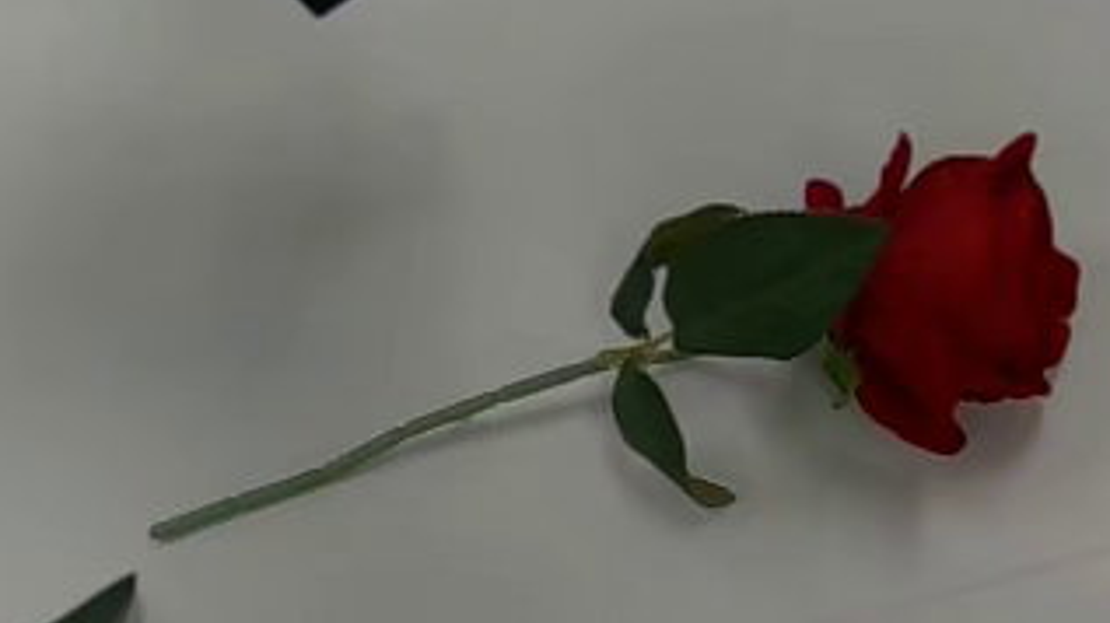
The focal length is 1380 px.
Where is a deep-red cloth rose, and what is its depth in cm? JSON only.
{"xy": [968, 281], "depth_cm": 37.0}
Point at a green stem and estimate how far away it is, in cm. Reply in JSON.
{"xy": [646, 351], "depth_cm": 43.4}
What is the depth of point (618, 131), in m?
0.508
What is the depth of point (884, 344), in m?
0.382
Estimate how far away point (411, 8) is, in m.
0.572
